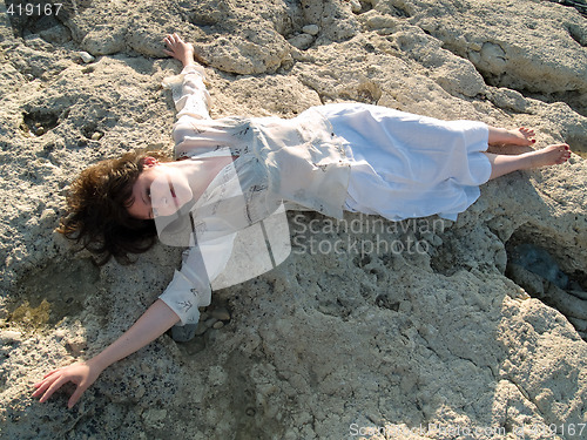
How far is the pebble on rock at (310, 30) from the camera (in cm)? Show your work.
Opposite edges: (302, 27), (319, 31)
Real size ≈ 10.8 cm
Apparent size = √((319 − 302)² + (31 − 27)²) = 17 px
Focal length ≈ 490 px
Distance = focal length × real size / apparent size = 490 × 10.8 / 17 = 311.3 cm
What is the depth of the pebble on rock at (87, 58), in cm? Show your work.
Opposite edges: (77, 52), (93, 62)
Real size ≈ 10.1 cm
Apparent size = √((93 − 77)² + (62 − 52)²) = 19 px
Distance = focal length × real size / apparent size = 490 × 10.1 / 19 = 260.5 cm
